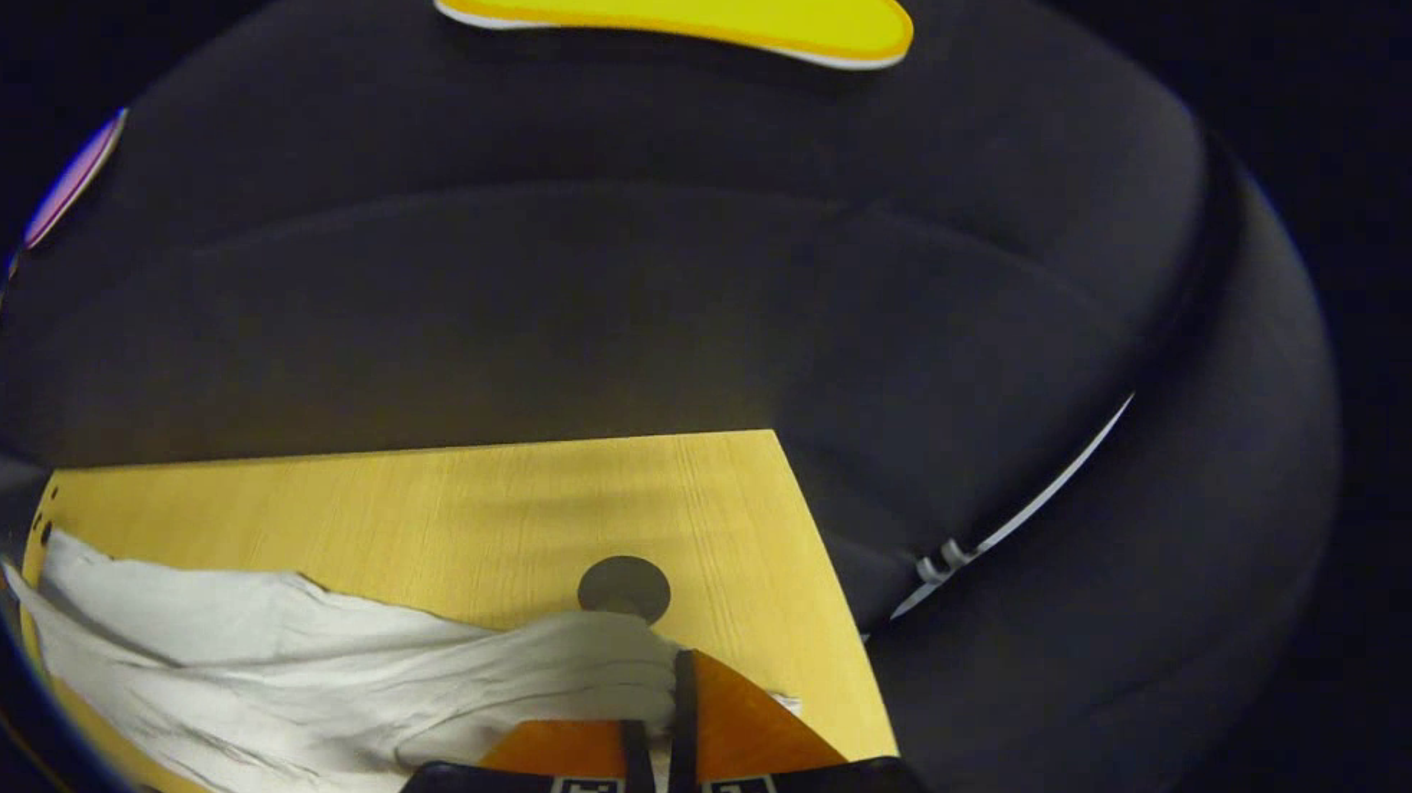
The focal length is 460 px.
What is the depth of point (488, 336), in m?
0.223
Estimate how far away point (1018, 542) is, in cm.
32.9
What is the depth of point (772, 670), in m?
0.238
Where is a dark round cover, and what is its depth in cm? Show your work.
Position in the image: (623, 588)
Edge pixels: (580, 577), (671, 595)
Span in pixels = √((671 − 580)² + (595 − 577)²) = 93 px
Actual span ≈ 5.8 cm
Depth = focal length × actual span ÷ span in pixels = 460 × 5.8 ÷ 93 = 28.7 cm
